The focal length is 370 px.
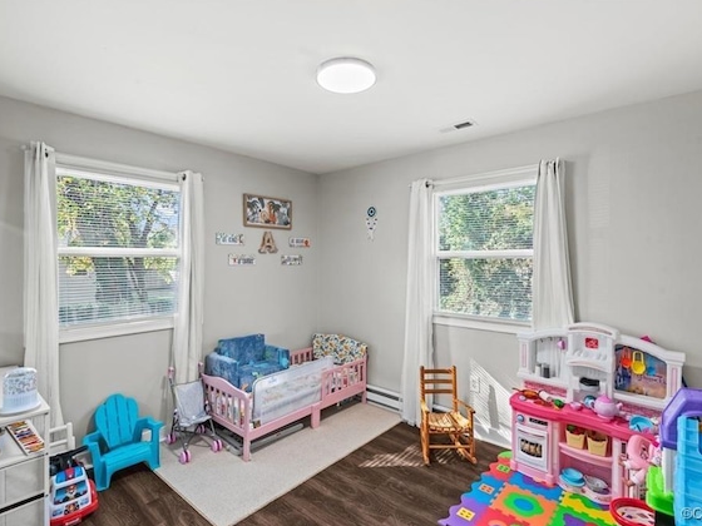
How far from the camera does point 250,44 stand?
1.80m

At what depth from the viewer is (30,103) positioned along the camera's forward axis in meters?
2.49

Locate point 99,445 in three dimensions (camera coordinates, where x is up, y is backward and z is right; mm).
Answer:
(-1316, -2675, -1811)

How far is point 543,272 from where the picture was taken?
2.75 meters

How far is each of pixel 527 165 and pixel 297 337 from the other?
297 cm

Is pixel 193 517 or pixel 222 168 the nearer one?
pixel 193 517

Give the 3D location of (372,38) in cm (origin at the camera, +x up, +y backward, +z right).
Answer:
(108, -174, 11)

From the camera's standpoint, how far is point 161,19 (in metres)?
1.62

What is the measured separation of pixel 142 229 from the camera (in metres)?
3.09

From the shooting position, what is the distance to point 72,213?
8.95 feet

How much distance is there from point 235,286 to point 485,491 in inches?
107

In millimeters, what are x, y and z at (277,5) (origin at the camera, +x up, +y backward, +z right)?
(1076, -1525, -305)

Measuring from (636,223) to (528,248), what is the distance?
72cm

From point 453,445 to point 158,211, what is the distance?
3147 mm

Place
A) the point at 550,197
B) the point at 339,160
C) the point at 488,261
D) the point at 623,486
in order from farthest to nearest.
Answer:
the point at 339,160 > the point at 488,261 > the point at 550,197 > the point at 623,486

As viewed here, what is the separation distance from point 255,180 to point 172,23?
2.19m

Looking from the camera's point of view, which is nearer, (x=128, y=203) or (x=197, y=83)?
(x=197, y=83)

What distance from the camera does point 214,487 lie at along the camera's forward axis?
98.0 inches

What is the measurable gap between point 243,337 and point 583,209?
3152 millimetres

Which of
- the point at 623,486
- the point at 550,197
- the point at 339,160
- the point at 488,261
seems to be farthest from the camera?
the point at 339,160

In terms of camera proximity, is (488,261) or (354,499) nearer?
(354,499)

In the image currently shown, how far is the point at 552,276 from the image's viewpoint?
271cm

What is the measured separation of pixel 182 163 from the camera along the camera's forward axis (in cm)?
327
